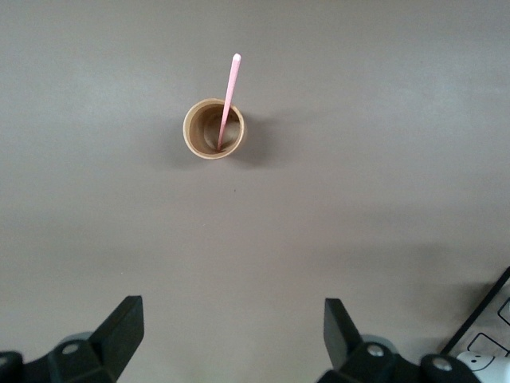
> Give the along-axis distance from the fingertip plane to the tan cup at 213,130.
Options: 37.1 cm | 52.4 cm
37.1 cm
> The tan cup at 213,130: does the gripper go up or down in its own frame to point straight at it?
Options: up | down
up
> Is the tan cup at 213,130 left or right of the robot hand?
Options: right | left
left
